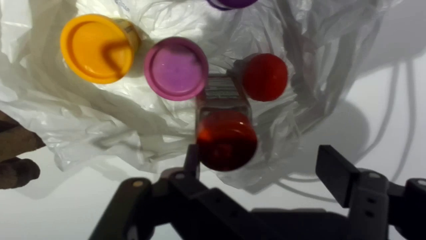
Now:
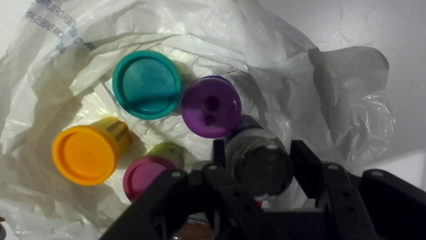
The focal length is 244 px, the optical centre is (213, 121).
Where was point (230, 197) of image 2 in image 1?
on the gripper
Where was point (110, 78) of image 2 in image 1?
out of view
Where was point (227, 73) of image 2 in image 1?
out of view
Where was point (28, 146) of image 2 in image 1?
[34, 56]
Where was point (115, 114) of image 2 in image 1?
[116, 13]
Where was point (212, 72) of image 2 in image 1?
out of view
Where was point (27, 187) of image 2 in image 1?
[48, 94]
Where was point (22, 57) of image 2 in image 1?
out of view
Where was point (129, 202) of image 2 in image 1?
[152, 110]
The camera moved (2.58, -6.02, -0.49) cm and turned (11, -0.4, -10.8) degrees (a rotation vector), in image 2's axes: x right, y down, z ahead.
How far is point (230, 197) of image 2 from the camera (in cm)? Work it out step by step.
Match in image 1: it moves with the camera, so can't triangulate
Estimated depth ≈ 9.3 cm
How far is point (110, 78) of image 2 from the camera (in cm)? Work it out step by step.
Match in image 1: out of view, so can't triangulate
Estimated depth ≈ 22.6 cm
